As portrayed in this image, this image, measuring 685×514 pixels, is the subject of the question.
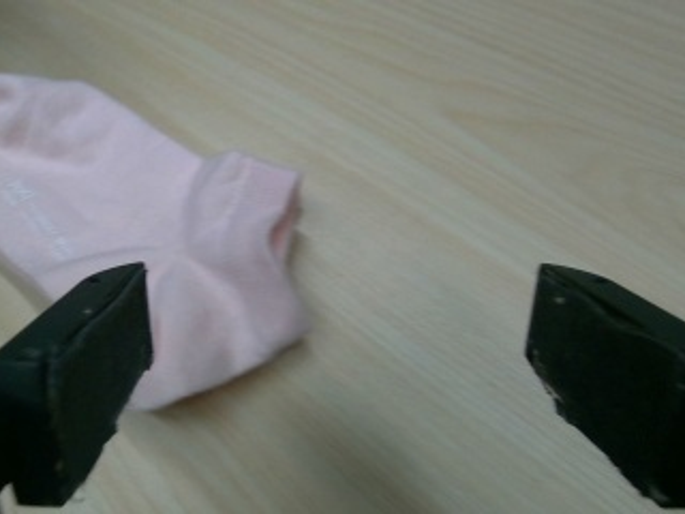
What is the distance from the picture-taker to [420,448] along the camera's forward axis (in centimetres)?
14.7

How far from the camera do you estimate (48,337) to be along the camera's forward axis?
0.204 feet

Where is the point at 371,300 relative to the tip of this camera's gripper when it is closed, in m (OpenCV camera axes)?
(0.012, 0.009, 0.056)

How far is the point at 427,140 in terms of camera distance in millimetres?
206

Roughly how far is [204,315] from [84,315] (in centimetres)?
9.4

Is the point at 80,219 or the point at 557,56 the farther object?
the point at 557,56

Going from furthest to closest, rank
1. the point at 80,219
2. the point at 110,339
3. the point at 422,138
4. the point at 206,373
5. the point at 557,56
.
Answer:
the point at 557,56 → the point at 422,138 → the point at 80,219 → the point at 206,373 → the point at 110,339

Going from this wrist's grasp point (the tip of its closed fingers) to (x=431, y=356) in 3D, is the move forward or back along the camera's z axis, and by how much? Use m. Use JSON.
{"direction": "forward", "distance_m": 0.048}

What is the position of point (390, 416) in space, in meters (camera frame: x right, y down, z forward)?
(0.015, 0.051, 0.151)

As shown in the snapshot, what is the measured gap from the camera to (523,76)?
0.23 m

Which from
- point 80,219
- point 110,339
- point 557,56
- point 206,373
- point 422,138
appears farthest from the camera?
point 557,56

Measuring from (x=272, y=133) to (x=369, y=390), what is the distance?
11.8cm

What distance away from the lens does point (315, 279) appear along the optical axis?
172mm

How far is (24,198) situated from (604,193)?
237 millimetres

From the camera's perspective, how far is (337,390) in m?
0.15

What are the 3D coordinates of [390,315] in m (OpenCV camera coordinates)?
(0.016, 0.021, 0.167)

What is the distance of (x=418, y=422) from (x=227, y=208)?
0.332ft

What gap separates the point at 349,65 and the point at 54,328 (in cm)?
19.9

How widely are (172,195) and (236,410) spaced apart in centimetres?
9.1

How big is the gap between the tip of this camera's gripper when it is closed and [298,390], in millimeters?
57

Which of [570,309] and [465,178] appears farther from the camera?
[465,178]

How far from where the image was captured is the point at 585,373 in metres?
0.08

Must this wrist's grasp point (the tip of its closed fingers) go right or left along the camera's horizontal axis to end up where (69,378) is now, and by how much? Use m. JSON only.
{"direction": "left", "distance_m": 0.036}

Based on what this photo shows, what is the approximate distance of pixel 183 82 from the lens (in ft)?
0.72

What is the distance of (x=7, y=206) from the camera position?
18.1 centimetres

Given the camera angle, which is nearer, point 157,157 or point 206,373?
point 206,373

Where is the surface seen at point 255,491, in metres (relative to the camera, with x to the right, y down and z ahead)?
(-0.026, 0.071, 0.138)
